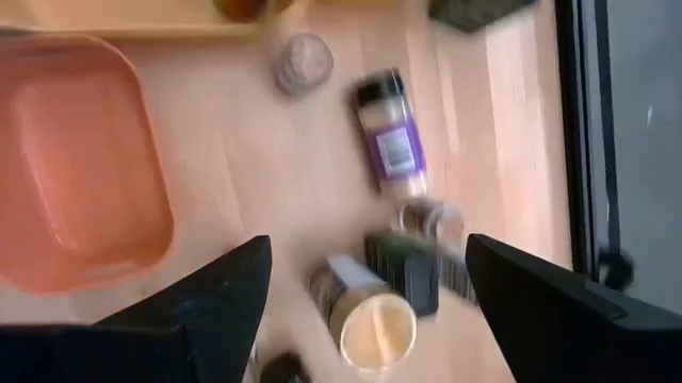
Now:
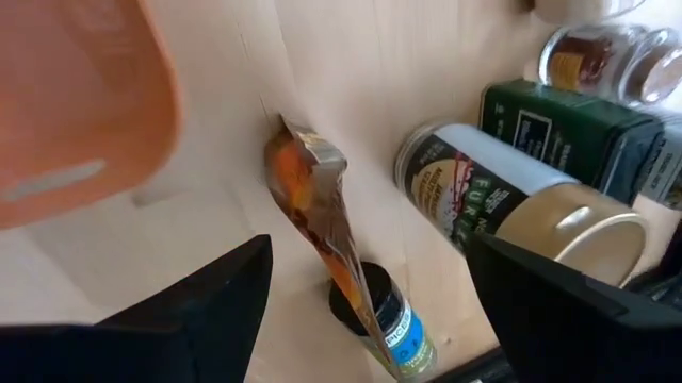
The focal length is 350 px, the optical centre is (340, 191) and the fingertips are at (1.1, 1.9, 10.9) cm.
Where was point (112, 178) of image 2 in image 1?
[136, 267]
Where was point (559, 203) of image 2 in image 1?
[360, 293]
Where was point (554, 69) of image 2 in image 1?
[406, 223]
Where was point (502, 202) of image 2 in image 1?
[337, 294]
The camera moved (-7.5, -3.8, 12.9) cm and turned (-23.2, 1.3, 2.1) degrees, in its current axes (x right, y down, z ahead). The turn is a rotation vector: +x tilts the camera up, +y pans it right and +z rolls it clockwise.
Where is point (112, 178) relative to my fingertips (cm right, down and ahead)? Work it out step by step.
Same point in image 1: (136, 267)
Lens distortion: small
Without the rotation = (136, 267) rotated by (23.2, -1.3, -2.1) degrees = (127, 131)
Disparity in y = 131 - 178 = -47 px
Pixels from centre = 131 - 191 = -60 px
Depth = (focal length * move down - pixels from centre * move ahead) / disparity = (350 * (-3.8) - (-60) * 12.9) / (-47) = (-1330 - (-774)) / (-47) = -556 / (-47) = 11.8 cm
Right of the camera = (x - centre x) * depth / focal length = (112 - 340) * 11.8 / 350 = -7.7 cm
Down from the camera = (y - centre y) * depth / focal length = (178 - 191) * 11.8 / 350 = -0.4 cm
Offset = (right, down, depth) - fingertips = (-7.7, -0.4, 11.8) - (1.1, 1.9, 10.9) = (-8.8, -2.3, 0.9) cm
Would closing now pinch that exact spot? no
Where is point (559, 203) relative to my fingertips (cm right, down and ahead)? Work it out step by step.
Same point in image 1: (360, 293)
Lens distortion: small
Without the rotation = (360, 293) rotated by (23.2, -1.3, -2.1) degrees = (352, 148)
Disparity in x = 352 - 559 = -207 px
Pixels from centre = 352 - 340 = 12 px
Depth = (focal length * move right - pixels from centre * move ahead) / disparity = (350 * (-7.5) - 12 * 12.9) / (-207) = (-2625 - 154.8) / (-207) = -2779.8 / (-207) = 13.4 cm
Right of the camera = (x - centre x) * depth / focal length = (559 - 340) * 13.4 / 350 = 8.4 cm
Down from the camera = (y - centre y) * depth / focal length = (203 - 191) * 13.4 / 350 = 0.5 cm
Offset = (right, down, depth) - fingertips = (8.4, 0.5, 13.4) - (1.1, 1.9, 10.9) = (7.3, -1.4, 2.5) cm
Would closing now pinch that exact spot? no
